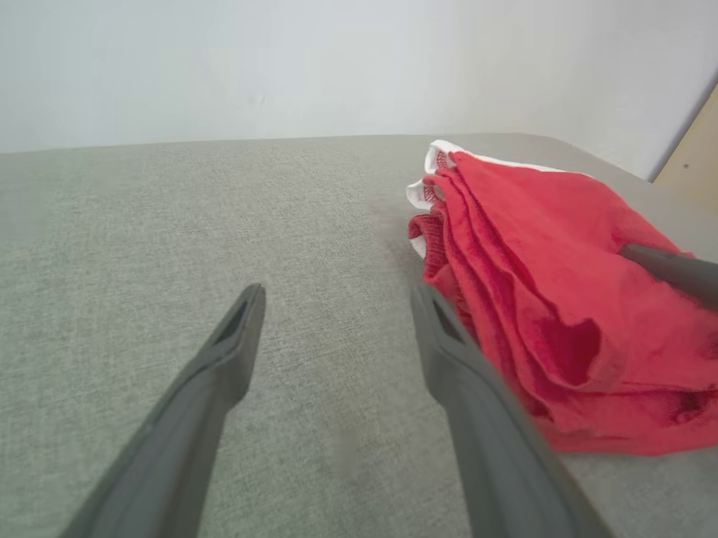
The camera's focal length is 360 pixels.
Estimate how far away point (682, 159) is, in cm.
99.4
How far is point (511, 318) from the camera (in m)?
0.160
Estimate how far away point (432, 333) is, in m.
0.088
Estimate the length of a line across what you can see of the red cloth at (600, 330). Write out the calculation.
Physical span ≈ 18.2 cm
Opposite edges: (454, 167), (704, 447)
Span in pixels = √((704 - 454)² + (447 - 167)²) = 375 px
